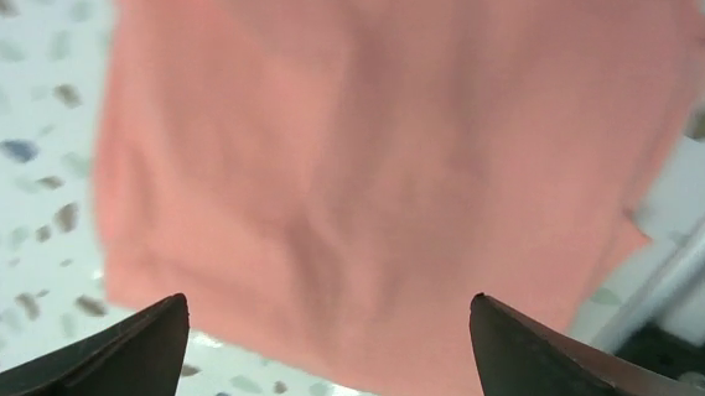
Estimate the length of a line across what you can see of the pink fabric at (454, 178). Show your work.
True size ≈ 26.4 cm
Endpoints: (96, 178), (651, 178)
Size in the image = 651 − 96 = 555 px
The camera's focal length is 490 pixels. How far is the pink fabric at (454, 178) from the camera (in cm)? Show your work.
Depth = focal length × true size ÷ size in the image = 490 × 26.4 ÷ 555 = 23.3 cm
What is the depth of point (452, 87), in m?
0.212
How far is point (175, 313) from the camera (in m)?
0.136
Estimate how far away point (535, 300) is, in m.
0.223
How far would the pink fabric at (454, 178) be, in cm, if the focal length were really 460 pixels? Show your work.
Depth = focal length × true size ÷ size in the image = 460 × 26.4 ÷ 555 = 21.9 cm
